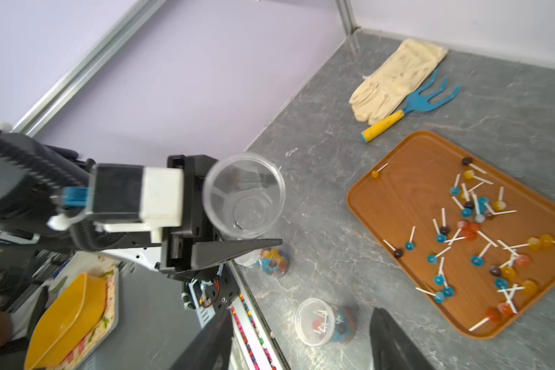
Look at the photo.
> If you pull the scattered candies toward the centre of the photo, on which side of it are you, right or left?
Left.
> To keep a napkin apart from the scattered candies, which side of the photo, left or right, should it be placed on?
Left.
